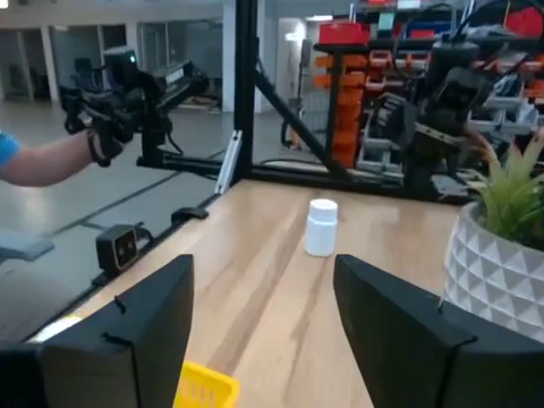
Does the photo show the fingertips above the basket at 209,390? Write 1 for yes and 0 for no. 1.
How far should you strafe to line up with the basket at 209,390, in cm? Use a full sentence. To line the gripper up with the basket at 209,390, it needs to move 2.2 centimetres to the left.
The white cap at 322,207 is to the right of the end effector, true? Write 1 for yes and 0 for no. 1
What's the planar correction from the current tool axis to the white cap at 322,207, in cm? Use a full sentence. Aligning the claw with the white cap at 322,207 in gripper coordinates takes 10.4 centimetres to the right and 10.3 centimetres down.
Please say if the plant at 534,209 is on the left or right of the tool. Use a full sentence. The side of the gripper that the plant at 534,209 is on is the right.
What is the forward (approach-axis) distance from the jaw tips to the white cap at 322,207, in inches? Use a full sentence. The forward distance from the fingertips along the approach axis to the white cap at 322,207 is 12.7 inches.
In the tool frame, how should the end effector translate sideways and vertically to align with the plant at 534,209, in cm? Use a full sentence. The sideways and vertical offset from the gripper's axis to the plant at 534,209 is 20.6 centimetres to the right and 3.6 centimetres down.
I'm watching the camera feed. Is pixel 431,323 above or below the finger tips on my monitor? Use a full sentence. In the image, pixel 431,323 is below the finger tips.
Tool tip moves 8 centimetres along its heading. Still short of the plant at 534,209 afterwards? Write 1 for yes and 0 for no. 1
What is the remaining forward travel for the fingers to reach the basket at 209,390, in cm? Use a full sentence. Depth-wise, along the approach, the basket at 209,390 lies in front of the fingers by 8.3 centimetres.
